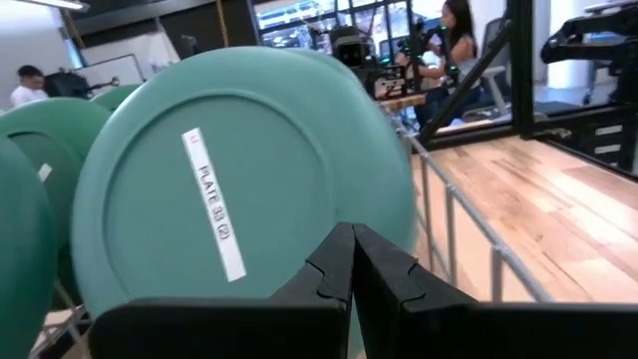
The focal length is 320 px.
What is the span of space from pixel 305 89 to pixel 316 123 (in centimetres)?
2.5

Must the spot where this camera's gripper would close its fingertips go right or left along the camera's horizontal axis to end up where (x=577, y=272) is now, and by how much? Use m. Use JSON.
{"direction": "right", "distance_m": 0.231}

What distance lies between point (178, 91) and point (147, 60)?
4.64 meters

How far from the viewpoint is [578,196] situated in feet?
1.40

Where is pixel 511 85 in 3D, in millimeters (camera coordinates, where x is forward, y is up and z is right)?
(704, 214, 417)

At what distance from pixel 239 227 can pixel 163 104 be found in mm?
95

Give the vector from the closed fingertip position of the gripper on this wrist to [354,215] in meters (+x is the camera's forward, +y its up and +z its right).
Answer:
(0.075, 0.000, 0.008)

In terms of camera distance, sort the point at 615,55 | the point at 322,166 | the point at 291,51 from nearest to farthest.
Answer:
the point at 322,166, the point at 291,51, the point at 615,55

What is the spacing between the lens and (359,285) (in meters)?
0.09

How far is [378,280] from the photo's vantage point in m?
0.07

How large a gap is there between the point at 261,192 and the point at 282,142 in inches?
1.30

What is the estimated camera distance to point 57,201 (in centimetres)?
35.4

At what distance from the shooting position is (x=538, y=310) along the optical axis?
35 millimetres

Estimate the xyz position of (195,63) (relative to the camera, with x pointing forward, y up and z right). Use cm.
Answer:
(21.2, 7.9, -8.3)

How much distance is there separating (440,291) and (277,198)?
0.459ft

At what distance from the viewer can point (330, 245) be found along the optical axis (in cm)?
8.4

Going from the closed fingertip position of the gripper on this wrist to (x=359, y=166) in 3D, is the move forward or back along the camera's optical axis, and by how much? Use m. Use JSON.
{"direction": "forward", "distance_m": 0.081}

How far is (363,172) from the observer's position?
0.624 feet

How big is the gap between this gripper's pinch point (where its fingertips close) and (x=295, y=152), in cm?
9.5

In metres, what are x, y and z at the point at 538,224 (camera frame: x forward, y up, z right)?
(0.389, -0.052, 0.263)

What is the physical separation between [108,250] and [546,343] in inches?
9.26

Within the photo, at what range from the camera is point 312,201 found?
18.8 centimetres

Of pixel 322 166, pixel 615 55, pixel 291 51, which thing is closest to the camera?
pixel 322 166

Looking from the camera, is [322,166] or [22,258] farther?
[22,258]

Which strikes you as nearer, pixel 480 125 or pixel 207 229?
pixel 207 229

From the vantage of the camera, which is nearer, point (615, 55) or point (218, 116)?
point (218, 116)

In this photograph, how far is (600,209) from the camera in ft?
1.27
